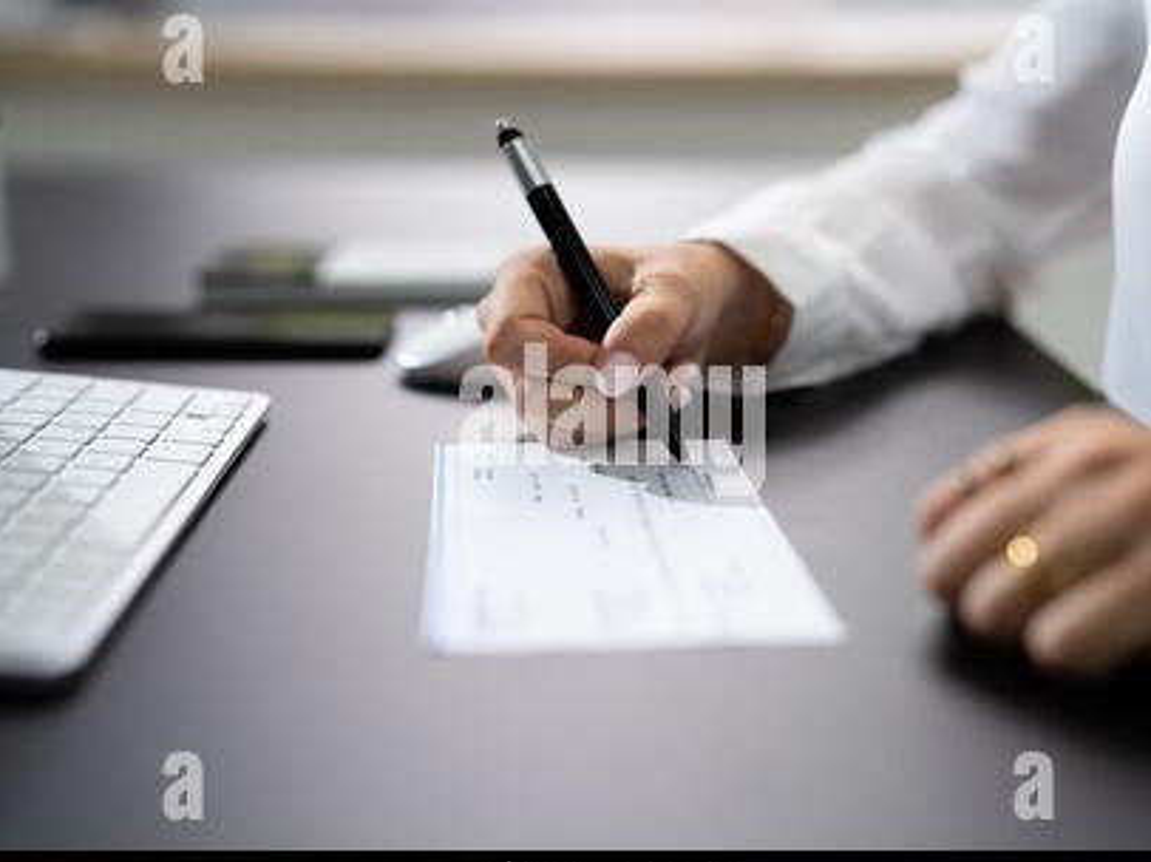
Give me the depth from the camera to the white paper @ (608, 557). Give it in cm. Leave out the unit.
77.5
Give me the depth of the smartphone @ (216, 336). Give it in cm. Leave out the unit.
103.6
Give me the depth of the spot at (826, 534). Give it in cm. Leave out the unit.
80.7
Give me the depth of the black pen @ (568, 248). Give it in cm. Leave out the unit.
91.8
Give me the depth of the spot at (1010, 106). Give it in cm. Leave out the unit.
111.4
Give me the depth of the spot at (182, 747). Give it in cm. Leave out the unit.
68.2
